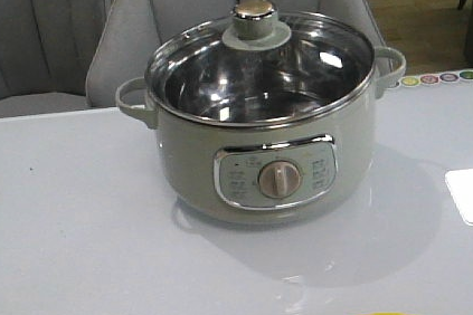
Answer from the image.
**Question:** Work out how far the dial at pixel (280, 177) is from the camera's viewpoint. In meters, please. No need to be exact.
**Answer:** It's about 0.52 meters away.

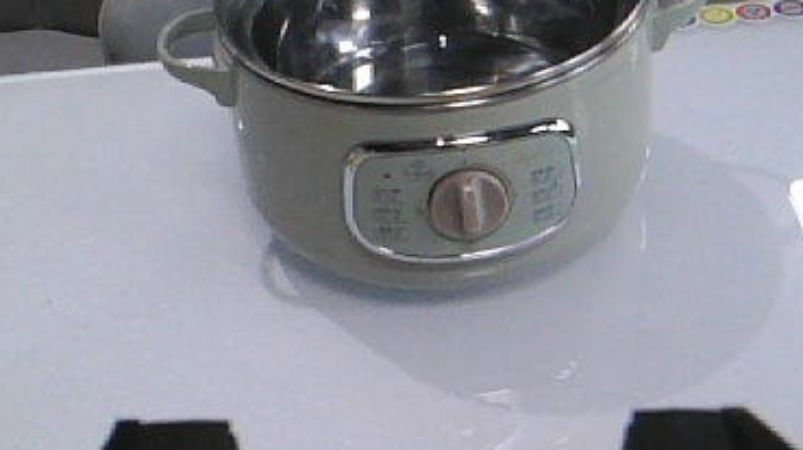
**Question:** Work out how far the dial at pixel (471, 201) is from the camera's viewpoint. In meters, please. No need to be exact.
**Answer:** It's about 0.52 meters away.

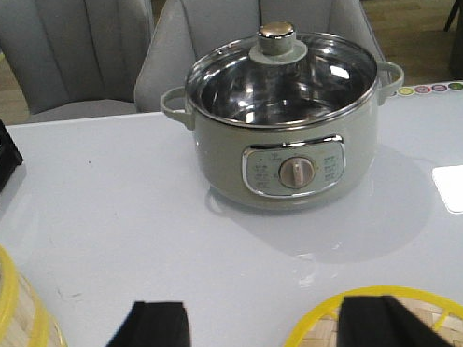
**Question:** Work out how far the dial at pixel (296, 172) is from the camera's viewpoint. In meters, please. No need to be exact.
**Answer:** It's about 0.52 meters away.

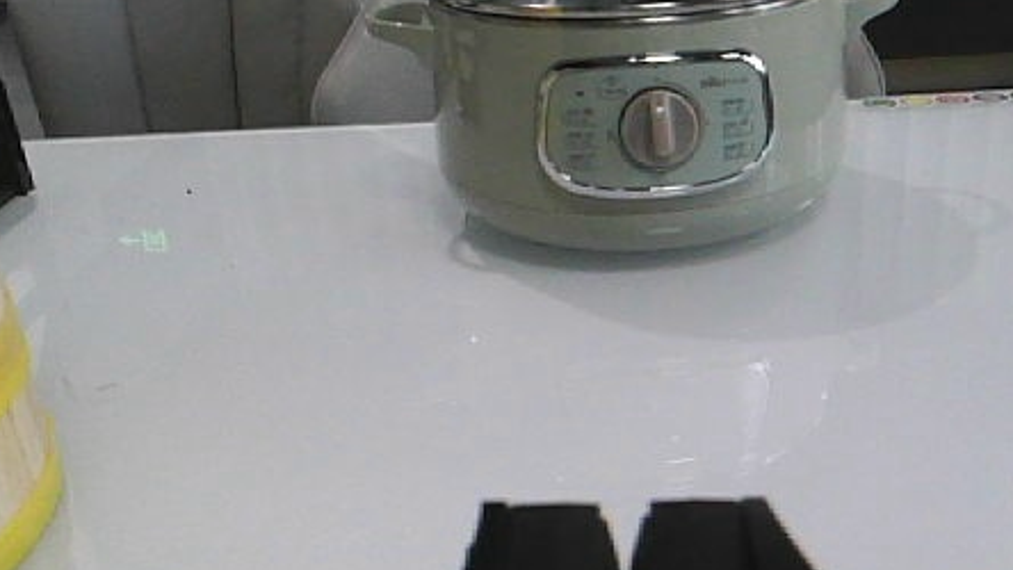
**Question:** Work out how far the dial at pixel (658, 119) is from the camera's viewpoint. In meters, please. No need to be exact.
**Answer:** It's about 0.56 meters away.

